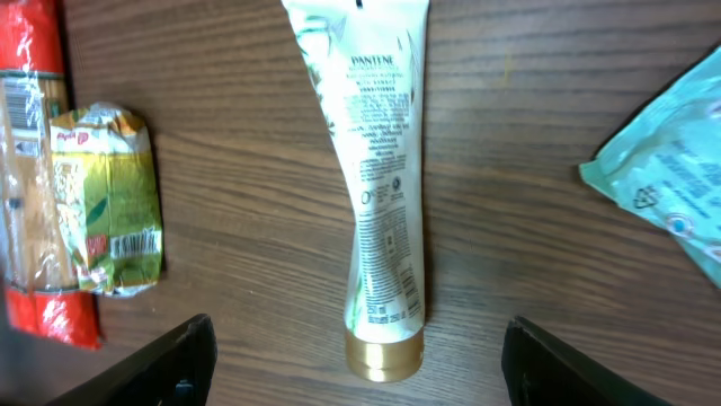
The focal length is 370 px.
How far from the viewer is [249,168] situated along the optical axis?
0.256 metres

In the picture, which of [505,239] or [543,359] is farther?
[505,239]

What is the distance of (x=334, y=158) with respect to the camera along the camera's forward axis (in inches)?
9.20

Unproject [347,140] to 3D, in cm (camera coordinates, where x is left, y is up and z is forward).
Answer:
(0.5, 2.9, 17.5)

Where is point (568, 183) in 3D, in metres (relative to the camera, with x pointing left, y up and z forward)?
(-0.112, 0.010, 0.193)

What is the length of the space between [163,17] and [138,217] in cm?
14.5

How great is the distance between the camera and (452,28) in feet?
0.639

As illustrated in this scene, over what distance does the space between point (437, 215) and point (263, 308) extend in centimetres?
15.4

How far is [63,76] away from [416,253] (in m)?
0.305

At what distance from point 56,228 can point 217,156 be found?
165 mm

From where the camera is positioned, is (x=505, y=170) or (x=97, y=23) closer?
(x=505, y=170)

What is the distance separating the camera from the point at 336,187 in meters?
0.238

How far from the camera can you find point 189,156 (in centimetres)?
27.0

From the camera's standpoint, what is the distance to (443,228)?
221 millimetres

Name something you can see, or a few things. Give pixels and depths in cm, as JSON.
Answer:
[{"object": "teal packet", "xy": [676, 179], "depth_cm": 15.7}, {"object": "long red pack", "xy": [27, 147], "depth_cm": 28.4}, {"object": "white tube", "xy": [377, 203], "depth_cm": 18.0}, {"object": "green packet", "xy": [110, 197], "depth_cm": 25.7}]

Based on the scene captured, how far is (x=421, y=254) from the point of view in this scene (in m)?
0.213

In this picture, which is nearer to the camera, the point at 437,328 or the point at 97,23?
the point at 437,328

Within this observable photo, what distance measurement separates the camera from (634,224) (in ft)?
0.614
